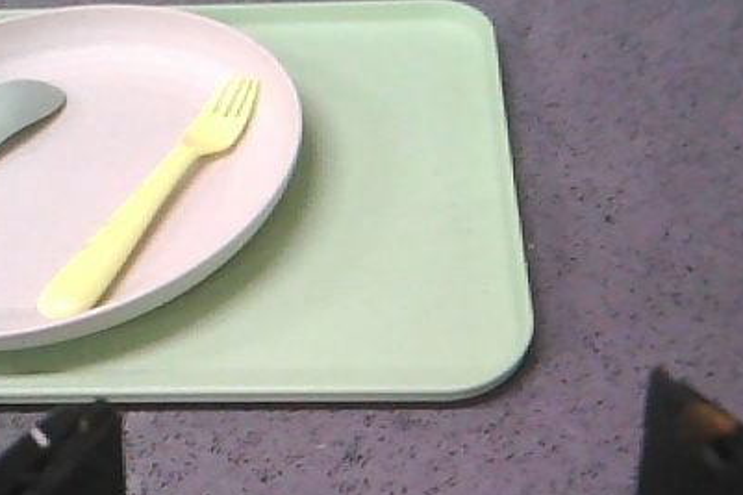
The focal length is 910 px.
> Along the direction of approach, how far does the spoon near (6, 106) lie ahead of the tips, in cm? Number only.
33.8
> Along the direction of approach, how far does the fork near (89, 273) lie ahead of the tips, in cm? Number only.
24.6
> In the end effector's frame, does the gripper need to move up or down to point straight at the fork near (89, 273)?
down
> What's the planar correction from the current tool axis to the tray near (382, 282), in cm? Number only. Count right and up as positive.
0.5, -8.5
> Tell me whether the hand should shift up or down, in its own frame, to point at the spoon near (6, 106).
down
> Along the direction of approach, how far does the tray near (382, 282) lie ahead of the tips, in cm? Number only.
23.8
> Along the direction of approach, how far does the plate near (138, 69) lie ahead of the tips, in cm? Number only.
37.9
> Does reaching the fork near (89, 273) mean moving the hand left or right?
left
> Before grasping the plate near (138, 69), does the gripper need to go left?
yes
